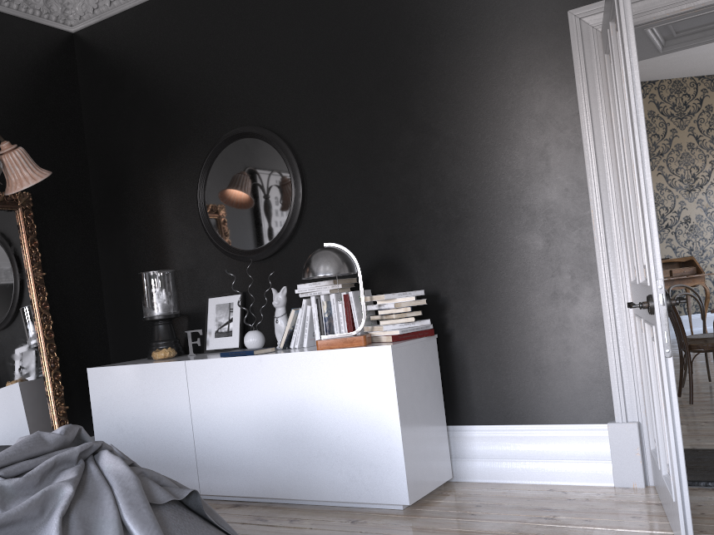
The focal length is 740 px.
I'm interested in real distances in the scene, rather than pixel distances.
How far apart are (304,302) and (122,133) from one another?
2.32 m

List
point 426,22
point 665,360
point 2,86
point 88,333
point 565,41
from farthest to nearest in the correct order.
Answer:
1. point 88,333
2. point 2,86
3. point 426,22
4. point 565,41
5. point 665,360

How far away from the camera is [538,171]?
4.07 metres

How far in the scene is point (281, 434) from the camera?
4.21m

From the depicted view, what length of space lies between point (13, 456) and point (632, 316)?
9.67 feet

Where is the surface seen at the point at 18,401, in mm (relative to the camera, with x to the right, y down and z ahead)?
(-2304, 913, 5010)

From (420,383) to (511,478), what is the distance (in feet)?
2.52

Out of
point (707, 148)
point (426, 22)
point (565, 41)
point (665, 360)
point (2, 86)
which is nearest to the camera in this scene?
point (665, 360)

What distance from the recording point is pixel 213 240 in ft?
17.1

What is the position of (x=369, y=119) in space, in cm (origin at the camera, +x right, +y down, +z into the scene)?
(8, -92, 461)

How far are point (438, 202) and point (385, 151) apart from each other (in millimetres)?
487

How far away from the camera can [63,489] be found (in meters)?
2.37

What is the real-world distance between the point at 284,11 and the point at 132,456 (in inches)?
122

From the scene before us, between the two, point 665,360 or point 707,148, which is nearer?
point 665,360

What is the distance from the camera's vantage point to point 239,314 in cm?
512

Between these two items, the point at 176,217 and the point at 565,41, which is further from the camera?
the point at 176,217

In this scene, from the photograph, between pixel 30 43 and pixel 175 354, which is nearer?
pixel 175 354

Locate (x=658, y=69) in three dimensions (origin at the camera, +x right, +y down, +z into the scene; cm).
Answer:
(431, -283, 1064)

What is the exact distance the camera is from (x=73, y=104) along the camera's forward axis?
5.92 m

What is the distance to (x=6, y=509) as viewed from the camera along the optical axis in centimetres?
228

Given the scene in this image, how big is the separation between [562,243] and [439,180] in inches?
32.3

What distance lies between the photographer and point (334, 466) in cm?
402

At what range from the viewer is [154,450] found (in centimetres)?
474
